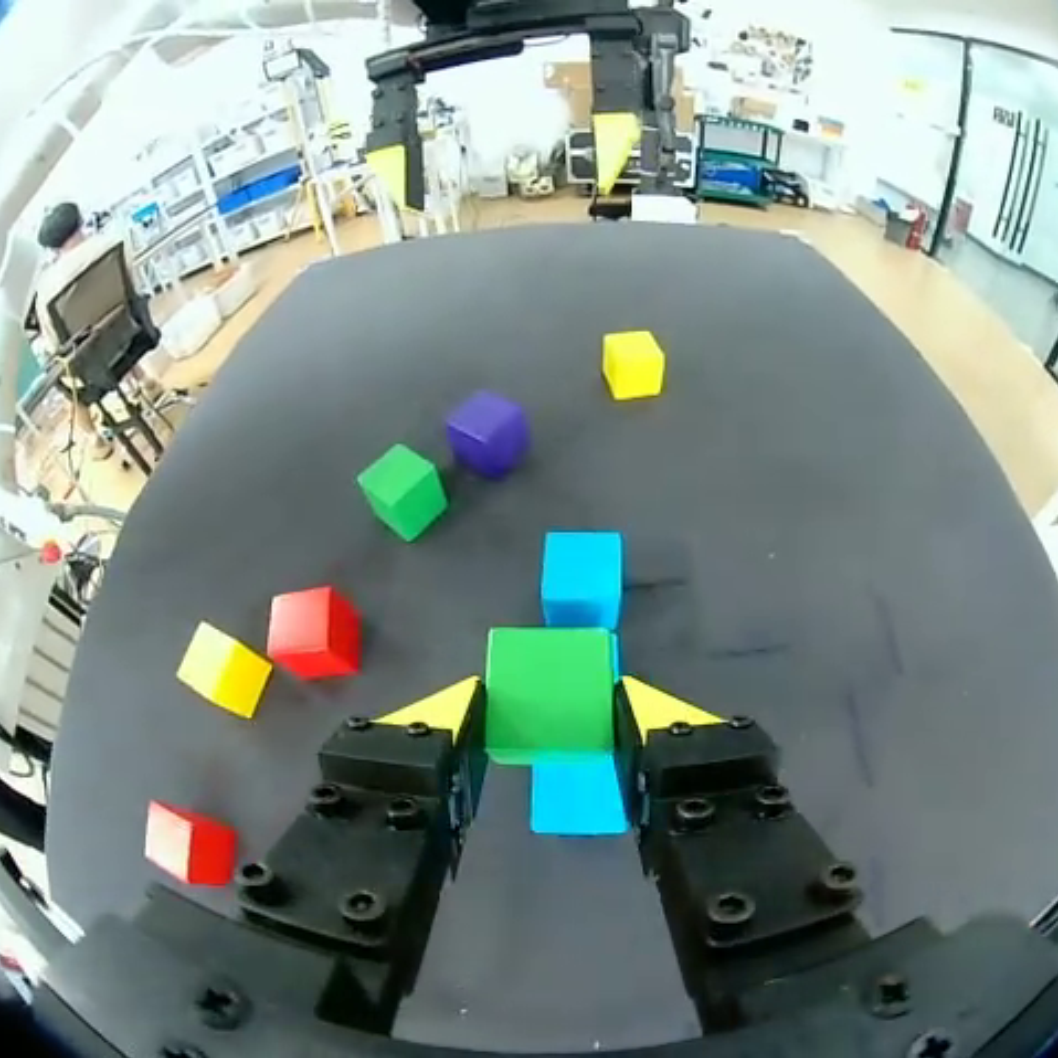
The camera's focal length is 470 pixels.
**Imagine someone sliding the yellow cube near column 221, row 668 over to the green cube near column 403, row 487. Right or left, in the image?**
right

**Would a robot that picked up the small purple cube near column 487, row 425 and carried it to the yellow cube near column 221, row 668 need to move it farther from the camera or closer to the camera?**
closer

**Relative to the yellow cube near column 221, row 668, is the small purple cube near column 487, row 425 on the left or the right in the image?**
right

**Up or down: where is the small purple cube near column 487, row 425 in the image relative to the yellow cube near column 221, row 668?**
up

**is the small purple cube near column 487, row 425 less than 2.1 cm across**
no

**The green cube near column 403, row 487 doesn't move. Which direction in the frame, up or down, does the yellow cube near column 221, row 668 have to travel to reach it?**
up

